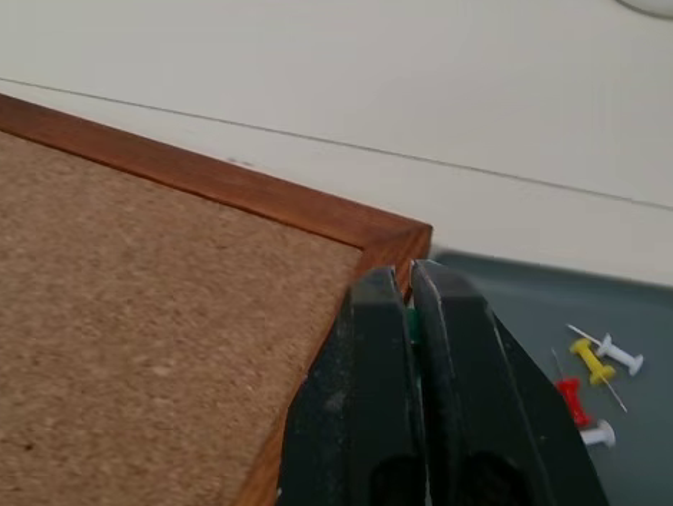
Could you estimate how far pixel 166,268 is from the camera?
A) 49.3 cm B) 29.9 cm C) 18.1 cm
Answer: C
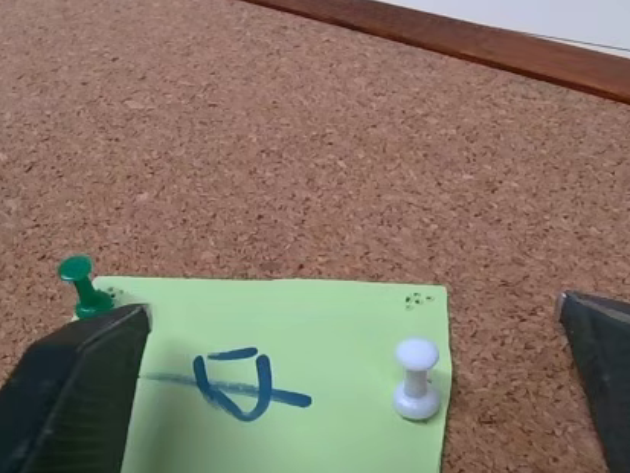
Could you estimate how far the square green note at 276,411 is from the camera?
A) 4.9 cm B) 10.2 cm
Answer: B
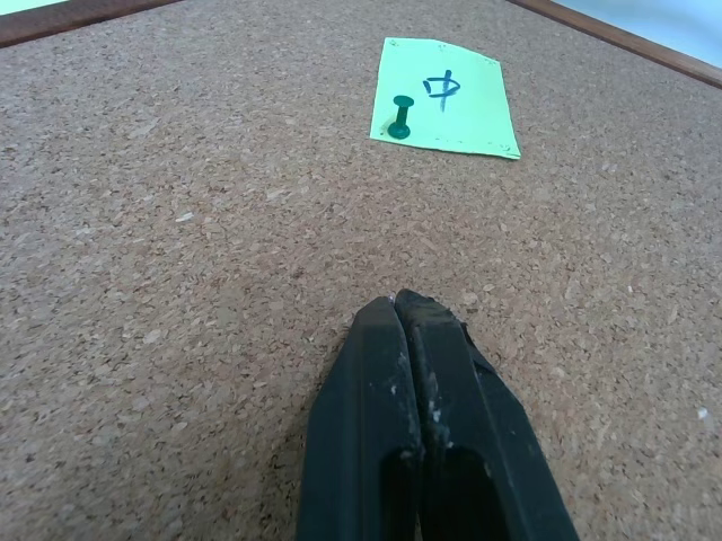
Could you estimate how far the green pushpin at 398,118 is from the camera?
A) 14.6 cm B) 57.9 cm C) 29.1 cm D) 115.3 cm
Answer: A
